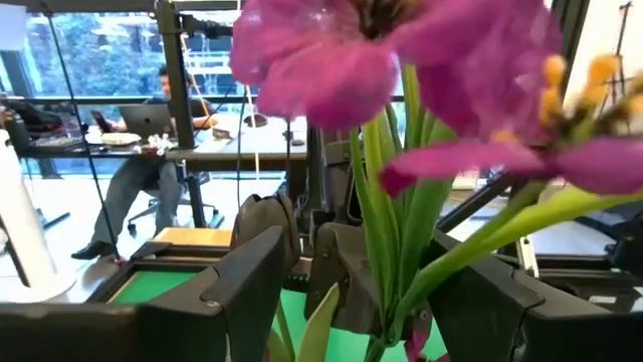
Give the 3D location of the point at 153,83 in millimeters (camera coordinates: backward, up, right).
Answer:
(-3053, 947, -1616)

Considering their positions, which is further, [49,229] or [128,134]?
[49,229]

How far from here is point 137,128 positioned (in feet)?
6.856

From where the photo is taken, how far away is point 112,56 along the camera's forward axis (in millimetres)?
2976

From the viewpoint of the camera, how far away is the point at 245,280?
0.067m

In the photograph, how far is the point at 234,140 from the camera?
1.058 metres

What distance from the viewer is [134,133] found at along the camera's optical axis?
6.805ft

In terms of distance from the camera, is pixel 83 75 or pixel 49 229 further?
pixel 83 75

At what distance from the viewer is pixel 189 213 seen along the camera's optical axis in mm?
2382

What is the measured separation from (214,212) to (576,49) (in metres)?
2.492

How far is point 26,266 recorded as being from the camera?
1823 mm

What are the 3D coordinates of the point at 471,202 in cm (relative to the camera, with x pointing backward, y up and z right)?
(-56.4, -3.2, 25.6)

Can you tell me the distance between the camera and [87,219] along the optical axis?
8.828ft

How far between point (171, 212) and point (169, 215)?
0.025 metres

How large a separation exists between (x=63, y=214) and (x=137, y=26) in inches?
69.64

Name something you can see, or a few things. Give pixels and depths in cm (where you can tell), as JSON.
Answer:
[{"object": "stems", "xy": [394, 241], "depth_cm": 10.6}, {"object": "blossoms", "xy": [333, 60]}]

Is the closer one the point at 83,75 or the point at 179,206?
the point at 179,206

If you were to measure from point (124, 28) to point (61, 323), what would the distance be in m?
3.657
